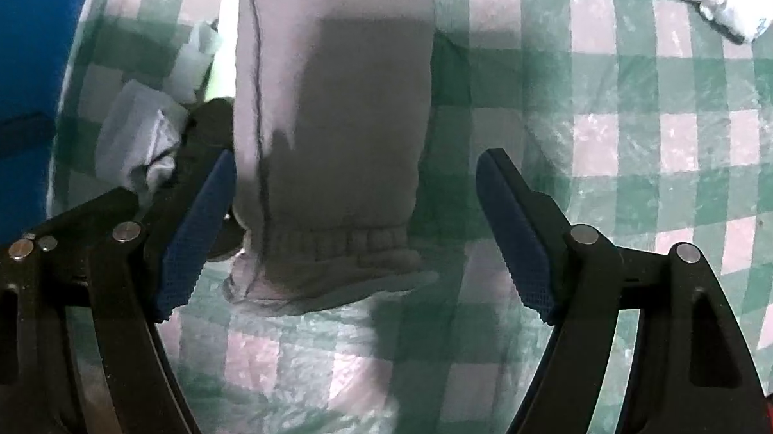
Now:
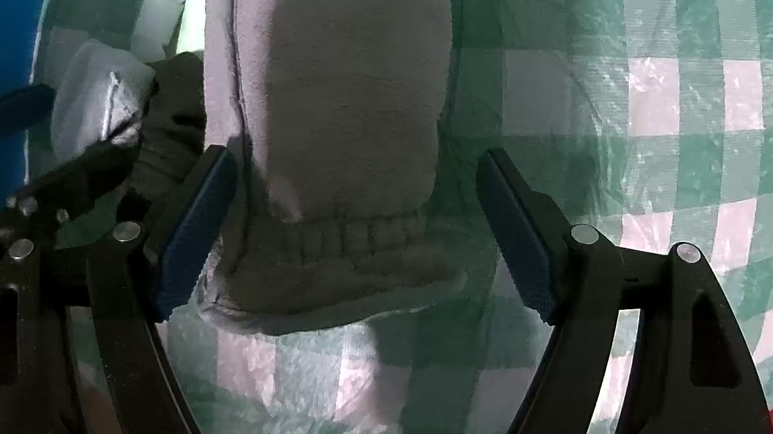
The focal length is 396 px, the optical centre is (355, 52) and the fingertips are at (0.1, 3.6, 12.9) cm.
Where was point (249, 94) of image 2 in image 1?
[269, 133]
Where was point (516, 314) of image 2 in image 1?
[483, 319]
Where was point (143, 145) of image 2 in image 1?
[178, 169]
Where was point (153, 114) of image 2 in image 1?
[190, 145]
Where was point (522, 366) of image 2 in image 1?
[488, 362]
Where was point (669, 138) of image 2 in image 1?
[608, 178]
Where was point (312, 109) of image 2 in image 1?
[322, 144]
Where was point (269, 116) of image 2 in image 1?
[287, 150]
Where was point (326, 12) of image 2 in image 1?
[335, 71]
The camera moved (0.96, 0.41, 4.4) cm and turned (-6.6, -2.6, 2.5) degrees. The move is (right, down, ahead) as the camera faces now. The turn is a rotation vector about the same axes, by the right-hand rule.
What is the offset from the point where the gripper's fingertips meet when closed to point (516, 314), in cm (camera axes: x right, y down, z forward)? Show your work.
Match in image 1: (483, 319)
Lens distortion: large, but it has little effect on this depth
Without the rotation = (483, 319) rotated by (6.6, 2.6, -2.5) degrees = (504, 255)
Parallax in y = 255 - 314 = -59 px
Pixels from centre = 255 - 52 = 203 px
Depth = (focal length * move down - pixels from centre * move ahead) / parallax = (396 * 0.41 - 203 * 4.4) / (-59) = (162.36 - 893.2) / (-59) = -730.84 / (-59) = 12.4 cm
Right of the camera ~ 6.5 cm
Down from the camera ~ 10.6 cm
From the fingertips = (right, down, depth) - fingertips = (6.5, 10.6, 12.4) - (0.1, 3.6, 12.9) = (6.4, 7.0, -0.5) cm
Is that point where the fingertips would close? no
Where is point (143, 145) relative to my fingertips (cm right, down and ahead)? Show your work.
Match in image 1: (178, 169)
Lens distortion: too large to triangulate
Depth ~ 13.6 cm
Right of the camera ~ -8.3 cm
Down from the camera ~ 3.7 cm
From the fingertips = (right, down, depth) - fingertips = (-8.3, 3.7, 13.6) - (0.1, 3.6, 12.9) = (-8.4, 0.1, 0.7) cm
Is that point where the fingertips would close? no
